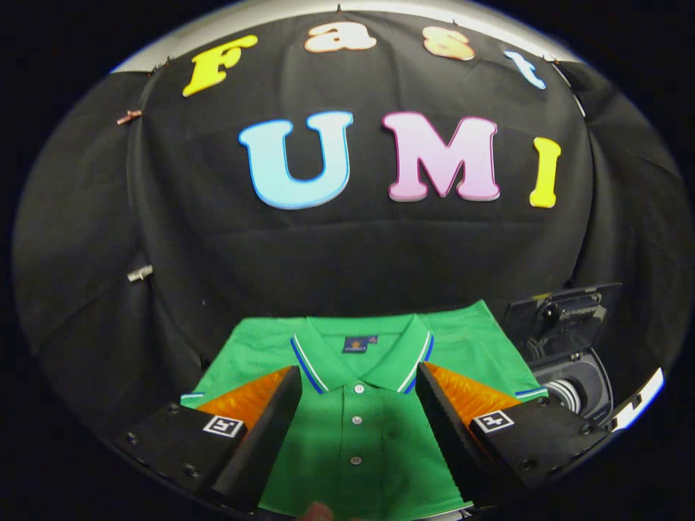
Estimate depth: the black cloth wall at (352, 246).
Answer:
730 millimetres.
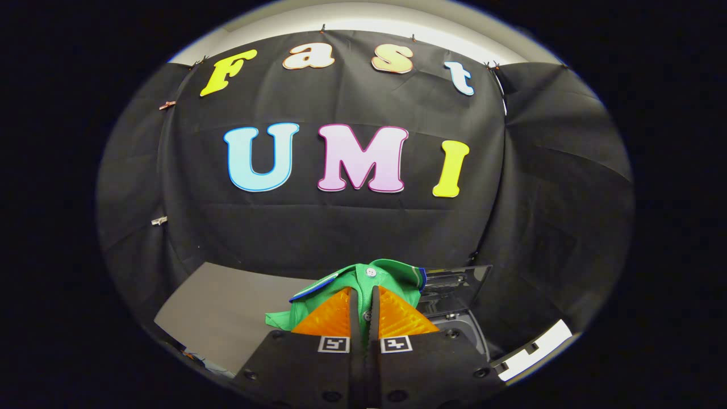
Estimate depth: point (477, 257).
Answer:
972 millimetres.
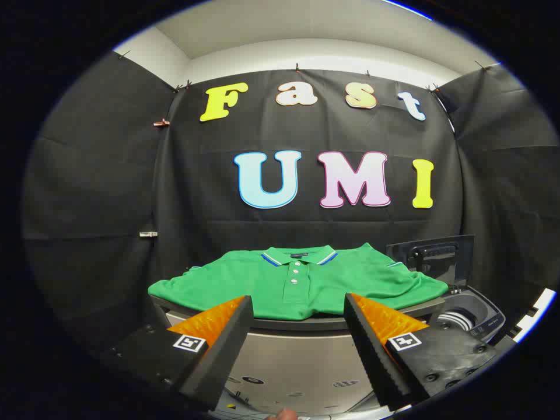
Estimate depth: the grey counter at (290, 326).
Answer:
177 millimetres.
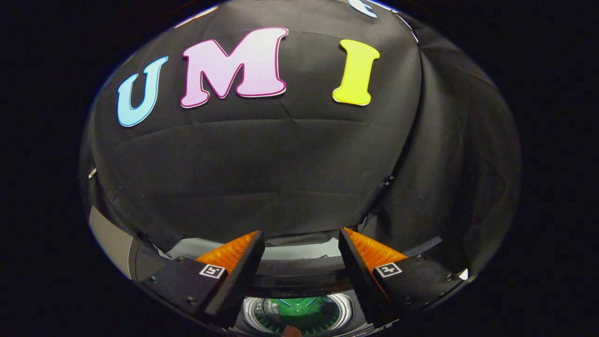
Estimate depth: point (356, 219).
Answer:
869 millimetres.
